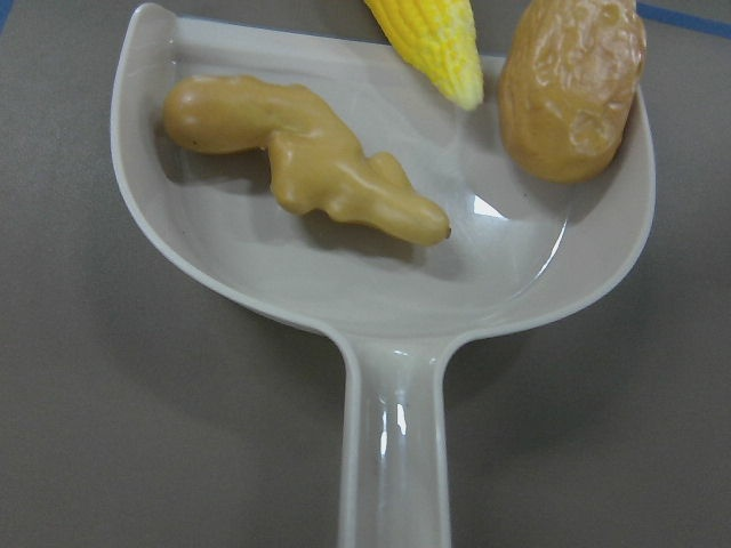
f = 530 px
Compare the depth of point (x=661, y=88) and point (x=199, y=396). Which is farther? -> Point (x=661, y=88).
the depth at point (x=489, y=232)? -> Maybe 0.254m.
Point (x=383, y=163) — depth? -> Point (x=383, y=163) sits about 0.235m away.
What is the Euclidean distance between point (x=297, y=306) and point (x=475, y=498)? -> approx 0.111m
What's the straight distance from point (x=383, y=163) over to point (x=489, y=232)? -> About 0.062m.
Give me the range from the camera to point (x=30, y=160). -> I'd estimate 0.239m.
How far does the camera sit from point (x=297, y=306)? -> It's about 0.235m away.
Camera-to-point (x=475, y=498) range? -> Its depth is about 0.223m.
